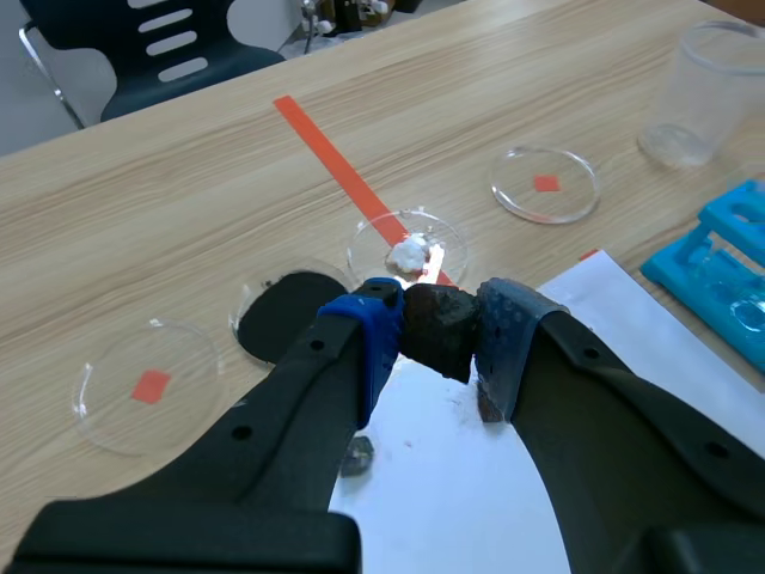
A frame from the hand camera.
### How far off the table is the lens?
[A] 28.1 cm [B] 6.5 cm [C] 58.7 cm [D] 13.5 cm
A

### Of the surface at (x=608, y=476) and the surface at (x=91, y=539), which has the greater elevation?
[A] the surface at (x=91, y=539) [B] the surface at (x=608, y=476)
A

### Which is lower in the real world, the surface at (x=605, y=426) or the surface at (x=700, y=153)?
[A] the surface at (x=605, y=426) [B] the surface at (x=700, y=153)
B

